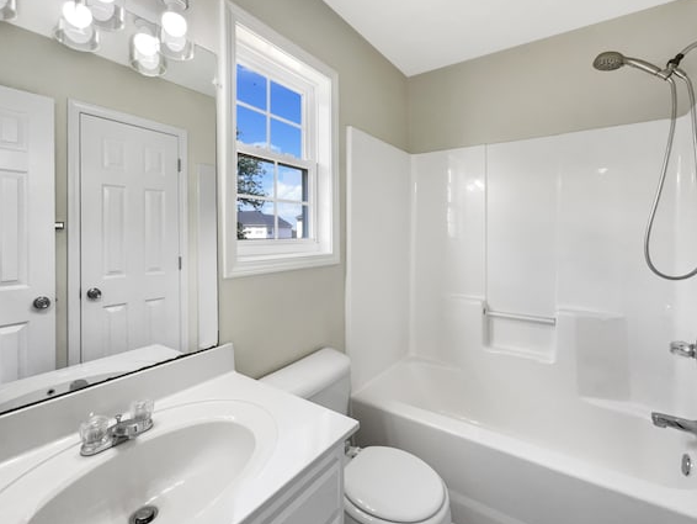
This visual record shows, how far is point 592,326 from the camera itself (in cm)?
189

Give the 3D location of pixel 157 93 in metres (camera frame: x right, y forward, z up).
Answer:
(-0.60, 1.08, 0.53)

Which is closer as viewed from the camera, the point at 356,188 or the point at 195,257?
the point at 195,257

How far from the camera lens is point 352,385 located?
76.5 inches

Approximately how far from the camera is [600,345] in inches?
73.9

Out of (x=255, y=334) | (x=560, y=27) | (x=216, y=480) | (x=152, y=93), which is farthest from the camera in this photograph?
(x=560, y=27)

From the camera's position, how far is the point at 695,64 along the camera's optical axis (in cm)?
158

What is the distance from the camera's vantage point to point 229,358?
1268mm

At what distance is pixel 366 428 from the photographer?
181 cm

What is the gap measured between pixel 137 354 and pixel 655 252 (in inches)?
93.5

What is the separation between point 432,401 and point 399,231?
3.92 ft

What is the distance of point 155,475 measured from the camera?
2.87 ft

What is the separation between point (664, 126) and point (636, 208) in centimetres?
42

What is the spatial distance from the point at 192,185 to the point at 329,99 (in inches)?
37.1

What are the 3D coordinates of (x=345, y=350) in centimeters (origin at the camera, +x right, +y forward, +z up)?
(-2, 192, -50)

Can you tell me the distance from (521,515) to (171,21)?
225cm

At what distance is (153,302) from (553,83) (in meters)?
2.37

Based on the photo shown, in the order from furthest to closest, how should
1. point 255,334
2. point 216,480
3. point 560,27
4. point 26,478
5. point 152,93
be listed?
point 560,27, point 255,334, point 152,93, point 216,480, point 26,478

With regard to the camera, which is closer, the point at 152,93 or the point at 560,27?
the point at 152,93

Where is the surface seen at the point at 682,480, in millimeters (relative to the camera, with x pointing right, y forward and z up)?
(1450, 1457, -945)

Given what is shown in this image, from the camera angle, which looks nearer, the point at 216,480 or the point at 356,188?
the point at 216,480

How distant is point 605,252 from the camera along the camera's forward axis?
187 cm

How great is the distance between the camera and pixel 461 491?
1.55m
